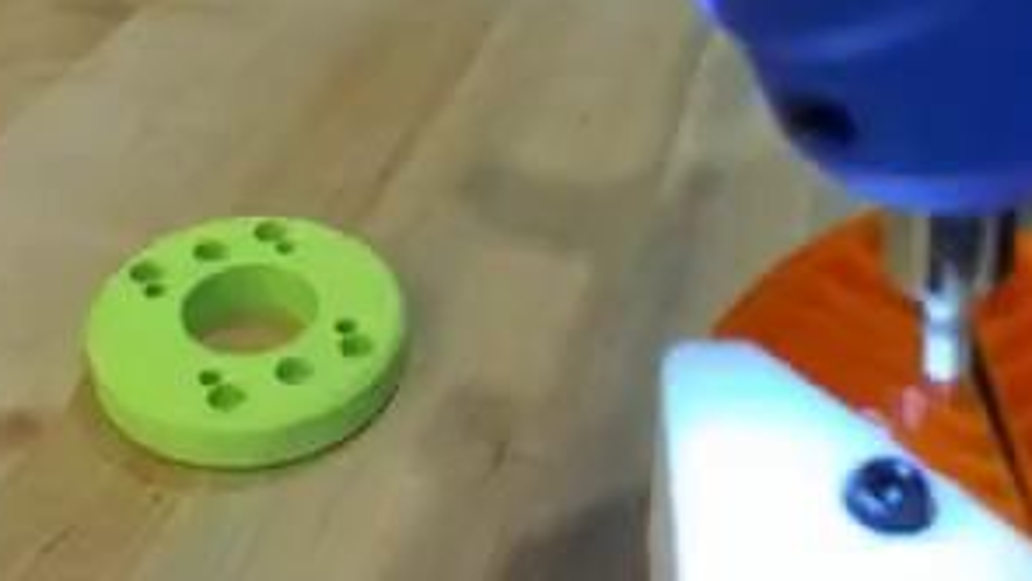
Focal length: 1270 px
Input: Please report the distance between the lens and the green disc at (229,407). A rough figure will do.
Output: 34 cm.
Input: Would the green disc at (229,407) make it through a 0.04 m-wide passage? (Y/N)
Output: N.
